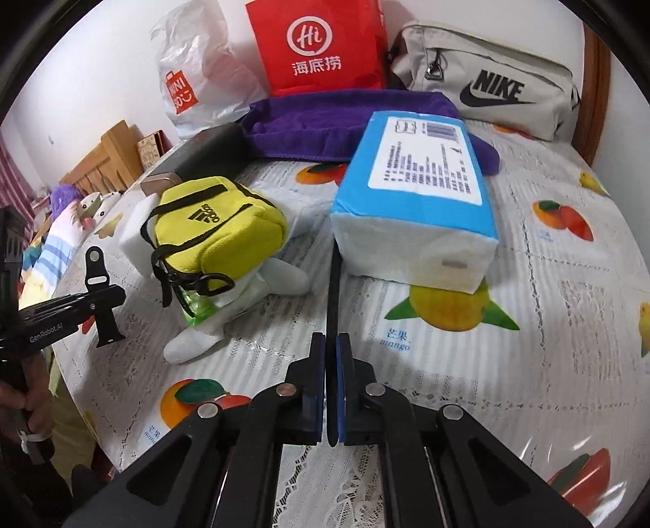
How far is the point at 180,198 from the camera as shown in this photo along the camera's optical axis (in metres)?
0.152

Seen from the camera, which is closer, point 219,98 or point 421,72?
point 421,72

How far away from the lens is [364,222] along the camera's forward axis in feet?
0.400

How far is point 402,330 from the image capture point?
0.137 metres

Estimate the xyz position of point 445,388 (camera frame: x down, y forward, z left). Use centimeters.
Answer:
(6.0, 11.3, -6.1)

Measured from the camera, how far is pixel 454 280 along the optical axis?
0.448ft

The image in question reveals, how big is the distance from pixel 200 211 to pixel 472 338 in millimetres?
186

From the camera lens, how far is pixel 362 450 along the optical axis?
10.1cm

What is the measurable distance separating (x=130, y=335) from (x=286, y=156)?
0.829 feet

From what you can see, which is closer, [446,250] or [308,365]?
[308,365]

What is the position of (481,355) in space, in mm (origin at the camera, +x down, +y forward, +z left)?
(45, 119, -86)

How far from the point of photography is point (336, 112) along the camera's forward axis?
0.362 meters

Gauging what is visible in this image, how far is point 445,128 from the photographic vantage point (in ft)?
0.535

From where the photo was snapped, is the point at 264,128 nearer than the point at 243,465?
No

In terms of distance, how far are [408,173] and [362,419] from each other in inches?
4.92

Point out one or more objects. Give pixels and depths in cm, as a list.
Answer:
- purple cloth towel [345, 122]: 32.6 cm

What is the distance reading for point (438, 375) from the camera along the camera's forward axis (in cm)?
11.8

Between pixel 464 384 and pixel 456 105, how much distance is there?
416 mm
